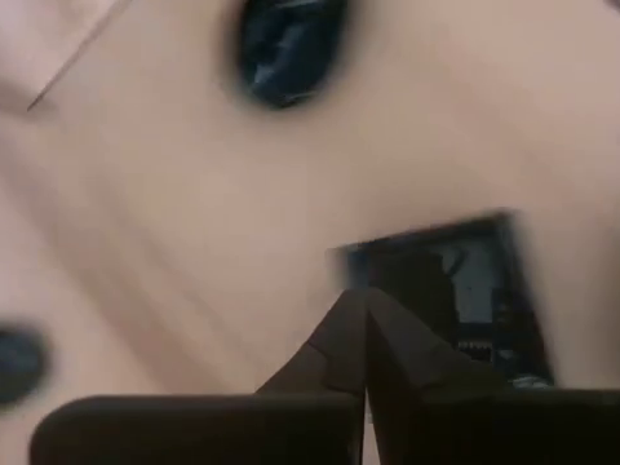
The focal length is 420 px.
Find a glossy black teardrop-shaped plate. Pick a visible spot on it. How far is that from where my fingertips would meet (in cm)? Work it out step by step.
Where the fingertips would meet: pixel (365, 307), depth ≈ 10.9 cm
Glossy black teardrop-shaped plate: pixel (291, 30), depth ≈ 16.4 cm
Forward = object depth − fingertip depth = 16.4 − 10.9 = 5.5 cm
Right of the fingertips ≈ -2.4 cm
Down from the fingertips ≈ -9.9 cm
Total distance = √(forward² + right² + down²) = √(5.5² + (-2.4)² + (-9.9)²) = 11.6 cm
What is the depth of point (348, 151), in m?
0.17
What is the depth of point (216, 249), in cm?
18.1
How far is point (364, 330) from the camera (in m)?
0.08
